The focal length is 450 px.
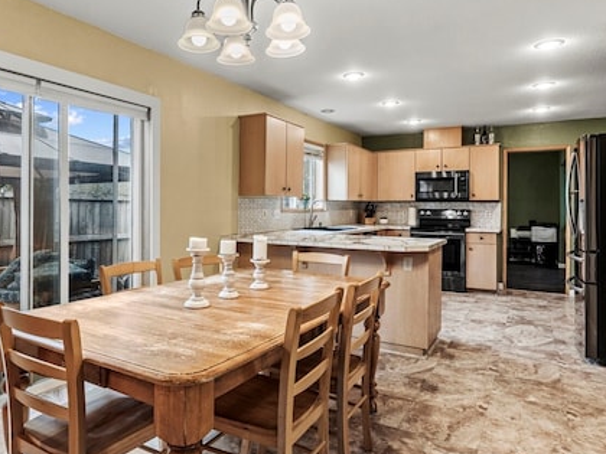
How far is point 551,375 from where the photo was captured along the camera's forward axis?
3453 millimetres

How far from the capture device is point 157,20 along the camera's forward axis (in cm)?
287

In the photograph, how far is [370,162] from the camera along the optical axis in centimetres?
725

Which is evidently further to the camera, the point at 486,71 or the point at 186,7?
the point at 486,71

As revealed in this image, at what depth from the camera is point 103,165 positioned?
3191 millimetres

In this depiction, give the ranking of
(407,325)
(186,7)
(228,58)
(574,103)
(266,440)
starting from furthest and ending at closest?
(574,103) > (407,325) > (186,7) > (228,58) > (266,440)

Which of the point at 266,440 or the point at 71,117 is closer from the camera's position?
the point at 266,440

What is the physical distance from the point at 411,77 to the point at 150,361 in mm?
3853

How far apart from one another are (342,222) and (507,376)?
4.06 metres

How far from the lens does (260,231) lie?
4.99m

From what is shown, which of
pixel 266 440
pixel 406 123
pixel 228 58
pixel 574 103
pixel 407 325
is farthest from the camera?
pixel 406 123

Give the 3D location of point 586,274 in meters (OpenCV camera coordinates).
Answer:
(2.17, 0.36, 3.69)

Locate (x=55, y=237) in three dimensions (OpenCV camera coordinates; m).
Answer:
(-1.65, 0.07, 2.82)

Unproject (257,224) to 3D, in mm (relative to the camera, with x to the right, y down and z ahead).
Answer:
(-522, -36, 4938)

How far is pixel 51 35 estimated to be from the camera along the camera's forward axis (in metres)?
2.66

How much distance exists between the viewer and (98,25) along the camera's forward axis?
291cm

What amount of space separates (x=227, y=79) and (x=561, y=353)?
383cm

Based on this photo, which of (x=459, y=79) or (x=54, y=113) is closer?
(x=54, y=113)

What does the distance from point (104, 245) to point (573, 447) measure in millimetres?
3130

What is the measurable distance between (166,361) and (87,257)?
7.08ft

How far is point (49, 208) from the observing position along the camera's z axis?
278 cm

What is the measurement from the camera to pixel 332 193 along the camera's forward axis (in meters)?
6.61

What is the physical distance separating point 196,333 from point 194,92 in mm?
2871
